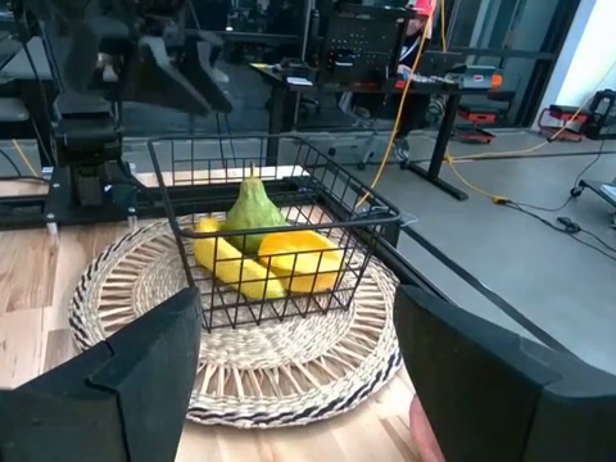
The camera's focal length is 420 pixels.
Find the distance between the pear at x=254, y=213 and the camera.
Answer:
51.3 centimetres
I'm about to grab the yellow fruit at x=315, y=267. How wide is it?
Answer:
8.8 centimetres
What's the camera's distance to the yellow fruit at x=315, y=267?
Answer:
45.3 centimetres
